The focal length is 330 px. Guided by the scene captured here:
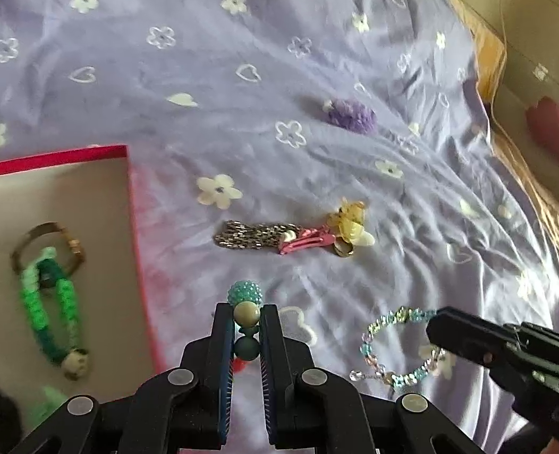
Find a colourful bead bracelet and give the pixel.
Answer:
(245, 307)

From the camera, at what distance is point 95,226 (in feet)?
0.787

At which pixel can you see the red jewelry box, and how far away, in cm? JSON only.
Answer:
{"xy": [109, 236], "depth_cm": 23.7}

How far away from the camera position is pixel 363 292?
28.2 centimetres

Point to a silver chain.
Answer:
[250,235]

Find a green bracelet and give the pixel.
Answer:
[48,307]

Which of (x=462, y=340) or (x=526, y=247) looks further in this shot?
(x=526, y=247)

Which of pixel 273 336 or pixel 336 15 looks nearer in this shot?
pixel 273 336

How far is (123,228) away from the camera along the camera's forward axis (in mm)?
245

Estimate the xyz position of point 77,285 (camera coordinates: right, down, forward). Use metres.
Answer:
(-0.145, 0.043, 0.203)

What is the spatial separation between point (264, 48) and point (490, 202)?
53.9 cm

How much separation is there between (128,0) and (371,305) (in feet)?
1.712

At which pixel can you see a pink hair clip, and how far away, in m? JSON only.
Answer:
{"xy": [308, 243], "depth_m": 0.300}

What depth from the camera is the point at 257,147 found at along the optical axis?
1.193ft

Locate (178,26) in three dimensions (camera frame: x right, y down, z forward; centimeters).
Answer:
(-15.0, -31.6, 42.7)

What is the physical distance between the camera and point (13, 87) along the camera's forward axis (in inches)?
11.60

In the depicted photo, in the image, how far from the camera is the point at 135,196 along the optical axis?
0.909 feet

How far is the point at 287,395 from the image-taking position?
7.6cm

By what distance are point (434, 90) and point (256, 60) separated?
438 mm

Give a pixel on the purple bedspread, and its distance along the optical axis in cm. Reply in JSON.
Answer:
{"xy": [207, 57], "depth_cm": 44.7}

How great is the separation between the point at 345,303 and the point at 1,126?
430 mm

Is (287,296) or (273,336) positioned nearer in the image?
(273,336)

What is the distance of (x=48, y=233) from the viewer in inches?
8.74
